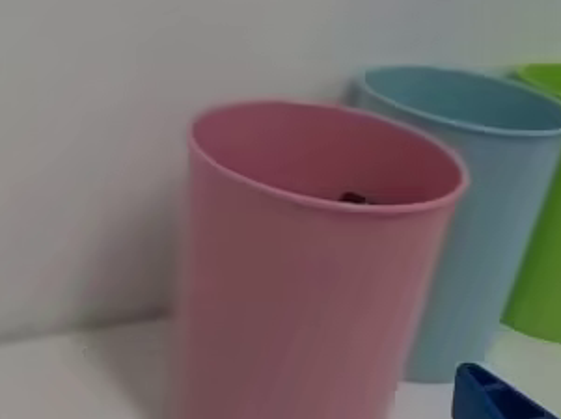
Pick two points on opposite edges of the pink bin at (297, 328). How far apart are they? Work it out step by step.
Physical size ~ 14.0 cm
Edges: (180, 300), (418, 318)
Size in pixels = sqrt((418 - 180)**2 + (318 - 300)**2) = 239 px
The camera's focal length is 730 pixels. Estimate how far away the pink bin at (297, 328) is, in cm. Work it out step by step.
Depth = focal length * physical size / size in pixels = 730 * 14.0 / 239 = 42.8 cm
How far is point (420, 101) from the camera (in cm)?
63.8
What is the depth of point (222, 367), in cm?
42.8
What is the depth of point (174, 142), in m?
0.576
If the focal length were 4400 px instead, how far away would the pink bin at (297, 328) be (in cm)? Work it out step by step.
Depth = focal length * physical size / size in pixels = 4400 * 14.0 / 239 = 257.7 cm
